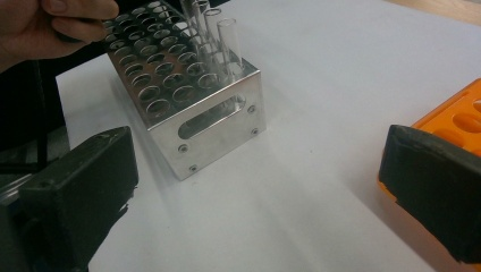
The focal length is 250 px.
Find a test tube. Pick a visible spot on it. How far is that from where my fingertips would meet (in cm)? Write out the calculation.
Where the fingertips would meet: at (259, 150), depth ≈ 11.2 cm
Test tube: at (227, 24), depth ≈ 18.5 cm
Ahead = object depth - fingertip depth = 18.5 - 11.2 = 7.3 cm
Right of the fingertips ≈ -1.8 cm
Down from the fingertips ≈ -9.0 cm
Total distance = sqrt(ahead^2 + right^2 + down^2) = sqrt(7.3^2 + (-1.8)^2 + (-9.0)^2) = 11.7 cm
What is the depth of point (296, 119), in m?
0.259
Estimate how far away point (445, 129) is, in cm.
16.6
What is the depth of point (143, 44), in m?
0.263
